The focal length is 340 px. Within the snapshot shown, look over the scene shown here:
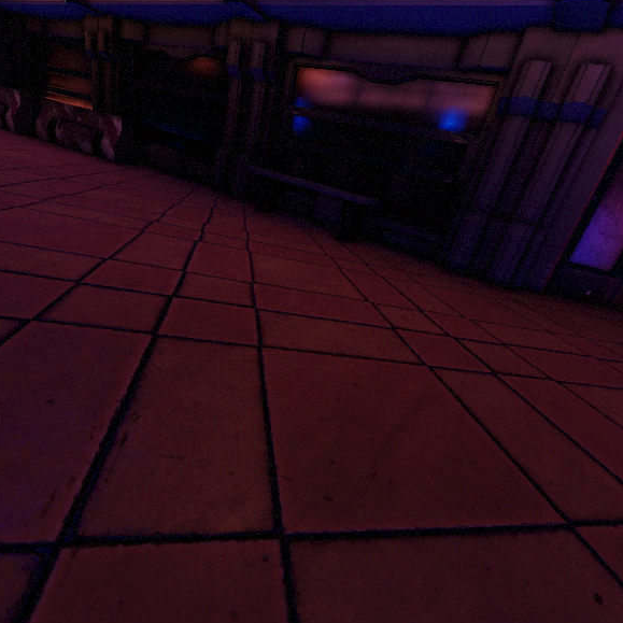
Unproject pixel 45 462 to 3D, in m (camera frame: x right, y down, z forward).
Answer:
(-0.63, 0.36, 0.81)

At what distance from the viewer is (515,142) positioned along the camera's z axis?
176 inches

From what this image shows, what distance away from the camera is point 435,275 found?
424 cm

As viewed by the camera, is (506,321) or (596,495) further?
(506,321)

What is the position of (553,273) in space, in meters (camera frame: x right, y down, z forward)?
(3.53, -0.54, 5.01)

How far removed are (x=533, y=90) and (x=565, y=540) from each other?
4966 mm

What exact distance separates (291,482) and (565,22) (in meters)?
5.43

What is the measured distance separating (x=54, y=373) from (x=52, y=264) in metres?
1.06

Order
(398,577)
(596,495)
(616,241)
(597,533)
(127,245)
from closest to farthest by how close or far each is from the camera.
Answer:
(398,577) → (597,533) → (596,495) → (127,245) → (616,241)

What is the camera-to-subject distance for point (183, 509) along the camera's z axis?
30.7 inches

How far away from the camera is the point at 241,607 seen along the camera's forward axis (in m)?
0.63

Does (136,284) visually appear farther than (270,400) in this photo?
Yes

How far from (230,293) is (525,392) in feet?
5.65

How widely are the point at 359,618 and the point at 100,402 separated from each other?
0.87 metres

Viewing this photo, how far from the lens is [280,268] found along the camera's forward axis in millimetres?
2863

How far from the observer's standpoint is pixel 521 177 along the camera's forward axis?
459cm

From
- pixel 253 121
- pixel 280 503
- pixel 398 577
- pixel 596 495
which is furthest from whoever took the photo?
pixel 253 121

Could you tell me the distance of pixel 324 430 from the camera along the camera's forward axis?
1139 millimetres

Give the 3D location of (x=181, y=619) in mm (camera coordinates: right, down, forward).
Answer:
(-230, 544, 594)

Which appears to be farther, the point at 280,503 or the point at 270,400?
the point at 270,400

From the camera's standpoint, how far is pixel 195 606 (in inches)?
24.3

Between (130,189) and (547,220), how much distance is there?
5.52 m

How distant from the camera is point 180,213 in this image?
13.1 ft
